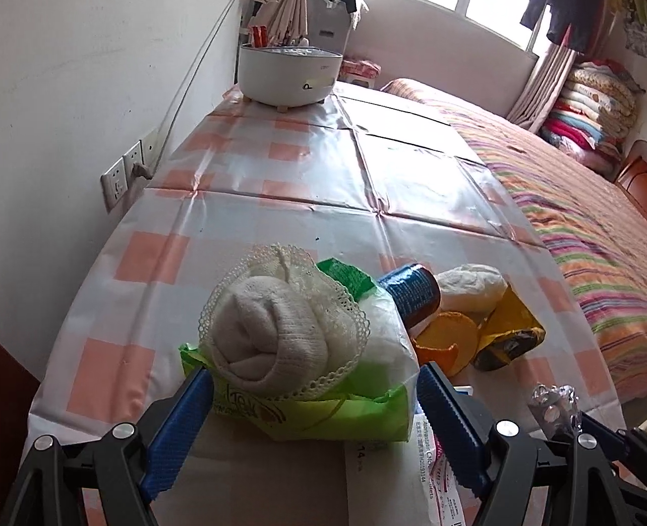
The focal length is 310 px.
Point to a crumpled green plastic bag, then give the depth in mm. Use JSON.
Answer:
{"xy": [315, 408], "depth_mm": 115}

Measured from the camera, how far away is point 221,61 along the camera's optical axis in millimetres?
1037

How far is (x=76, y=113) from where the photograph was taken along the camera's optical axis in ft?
1.129

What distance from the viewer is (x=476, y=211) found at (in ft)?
1.334

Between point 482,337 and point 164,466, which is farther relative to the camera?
point 482,337

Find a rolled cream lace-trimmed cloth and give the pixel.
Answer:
[275, 325]

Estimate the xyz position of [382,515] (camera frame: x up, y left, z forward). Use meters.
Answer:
(-0.110, -0.027, 0.102)

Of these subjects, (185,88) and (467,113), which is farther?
(467,113)

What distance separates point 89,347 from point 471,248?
0.384m

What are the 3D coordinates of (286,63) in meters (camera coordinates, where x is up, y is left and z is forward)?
(0.347, 0.061, 0.454)

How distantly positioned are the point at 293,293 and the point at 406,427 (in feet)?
0.252

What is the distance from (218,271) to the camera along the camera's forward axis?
0.234 m

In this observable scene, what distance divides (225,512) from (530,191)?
0.707m

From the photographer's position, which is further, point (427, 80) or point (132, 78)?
point (427, 80)

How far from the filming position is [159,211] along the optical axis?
269mm

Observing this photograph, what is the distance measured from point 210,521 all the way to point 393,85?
160.0 centimetres

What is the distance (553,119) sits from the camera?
1964mm

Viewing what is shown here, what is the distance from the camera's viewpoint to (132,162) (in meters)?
0.582

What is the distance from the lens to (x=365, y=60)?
212.1 centimetres
